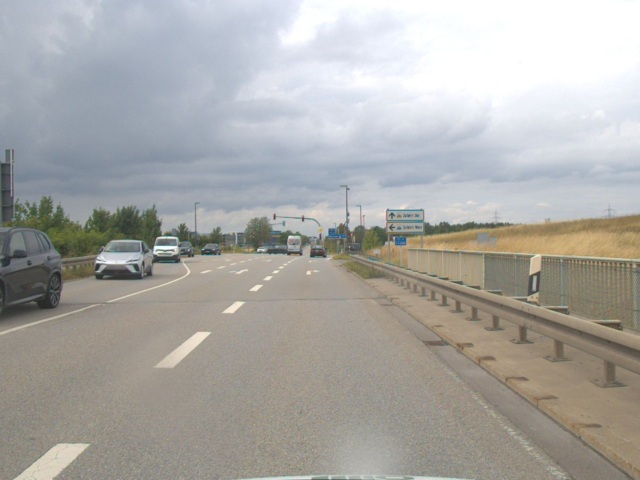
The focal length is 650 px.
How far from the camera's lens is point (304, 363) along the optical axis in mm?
8260

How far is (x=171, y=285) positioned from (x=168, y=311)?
936 centimetres

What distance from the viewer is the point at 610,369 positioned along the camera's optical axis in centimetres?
640

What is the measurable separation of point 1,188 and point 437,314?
26.8m

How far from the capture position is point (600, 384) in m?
6.39

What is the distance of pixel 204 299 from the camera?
17788 millimetres

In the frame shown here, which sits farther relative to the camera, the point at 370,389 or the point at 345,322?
the point at 345,322

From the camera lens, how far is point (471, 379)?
24.0 ft

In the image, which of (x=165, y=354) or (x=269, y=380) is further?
(x=165, y=354)

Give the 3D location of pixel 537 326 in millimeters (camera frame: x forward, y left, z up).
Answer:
(7538, -2552, -963)

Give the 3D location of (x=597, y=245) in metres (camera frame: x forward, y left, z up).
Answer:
(38.12, -16.48, -0.28)

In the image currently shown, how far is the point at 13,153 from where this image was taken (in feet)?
106

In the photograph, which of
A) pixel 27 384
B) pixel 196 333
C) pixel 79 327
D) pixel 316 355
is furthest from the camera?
pixel 79 327

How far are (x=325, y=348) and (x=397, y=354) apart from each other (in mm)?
1134

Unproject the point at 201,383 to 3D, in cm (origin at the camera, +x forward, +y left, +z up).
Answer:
(714, 130, -151)

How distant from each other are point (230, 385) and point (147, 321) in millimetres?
6065

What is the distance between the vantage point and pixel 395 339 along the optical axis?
10.2 meters

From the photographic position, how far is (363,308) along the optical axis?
1523 cm

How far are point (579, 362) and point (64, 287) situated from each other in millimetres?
11963

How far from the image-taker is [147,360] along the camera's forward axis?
8.48 m

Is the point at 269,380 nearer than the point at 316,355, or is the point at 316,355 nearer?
the point at 269,380

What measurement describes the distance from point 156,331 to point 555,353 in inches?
256

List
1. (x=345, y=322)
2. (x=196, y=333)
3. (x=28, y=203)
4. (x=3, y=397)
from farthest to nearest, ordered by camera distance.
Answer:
(x=28, y=203)
(x=345, y=322)
(x=196, y=333)
(x=3, y=397)
